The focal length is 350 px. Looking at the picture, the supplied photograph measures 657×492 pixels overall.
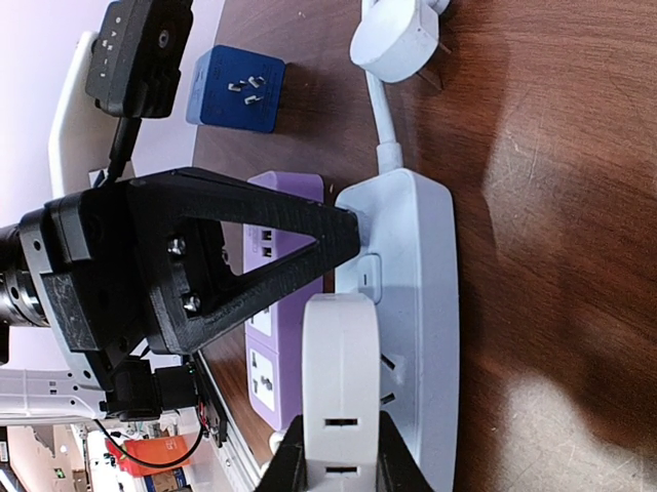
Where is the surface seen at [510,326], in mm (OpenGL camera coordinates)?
(62, -29, -109)

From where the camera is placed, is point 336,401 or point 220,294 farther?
point 220,294

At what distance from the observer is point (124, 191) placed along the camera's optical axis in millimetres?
101

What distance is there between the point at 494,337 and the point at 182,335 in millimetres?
113

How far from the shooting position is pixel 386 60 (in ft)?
0.362

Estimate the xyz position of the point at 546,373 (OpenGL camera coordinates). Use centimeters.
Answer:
(7.2, -4.4, -9.6)

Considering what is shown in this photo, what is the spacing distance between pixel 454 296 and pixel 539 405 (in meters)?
0.051

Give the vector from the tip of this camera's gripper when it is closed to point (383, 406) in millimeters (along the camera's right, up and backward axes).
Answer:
(16, -4, -22)

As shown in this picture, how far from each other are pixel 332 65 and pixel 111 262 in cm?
16.8

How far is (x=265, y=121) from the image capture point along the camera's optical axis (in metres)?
0.251

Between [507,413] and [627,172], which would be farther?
[507,413]

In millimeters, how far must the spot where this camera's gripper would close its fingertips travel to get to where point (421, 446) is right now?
31

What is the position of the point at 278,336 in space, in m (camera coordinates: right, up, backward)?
(-0.030, -0.051, -0.185)

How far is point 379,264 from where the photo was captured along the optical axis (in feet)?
0.406

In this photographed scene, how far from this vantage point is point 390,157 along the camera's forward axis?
0.135 metres

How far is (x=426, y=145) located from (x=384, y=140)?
18mm

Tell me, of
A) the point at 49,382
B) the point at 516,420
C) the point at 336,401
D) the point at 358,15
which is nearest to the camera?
the point at 336,401

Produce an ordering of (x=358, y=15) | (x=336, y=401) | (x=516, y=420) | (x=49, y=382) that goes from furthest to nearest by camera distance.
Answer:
1. (x=49, y=382)
2. (x=358, y=15)
3. (x=516, y=420)
4. (x=336, y=401)

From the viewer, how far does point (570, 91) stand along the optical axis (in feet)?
0.288

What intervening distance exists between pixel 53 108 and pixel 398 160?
1.735ft

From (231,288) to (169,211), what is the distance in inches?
1.60

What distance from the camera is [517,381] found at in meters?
0.105

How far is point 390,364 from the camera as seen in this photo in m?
0.115

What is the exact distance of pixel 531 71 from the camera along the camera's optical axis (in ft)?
0.324

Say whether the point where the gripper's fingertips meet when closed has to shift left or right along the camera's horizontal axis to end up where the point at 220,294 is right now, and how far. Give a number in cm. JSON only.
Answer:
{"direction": "left", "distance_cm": 4.6}

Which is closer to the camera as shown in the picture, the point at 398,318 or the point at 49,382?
the point at 398,318

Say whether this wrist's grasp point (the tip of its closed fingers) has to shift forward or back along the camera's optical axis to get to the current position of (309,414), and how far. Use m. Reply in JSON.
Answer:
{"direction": "back", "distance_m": 0.025}
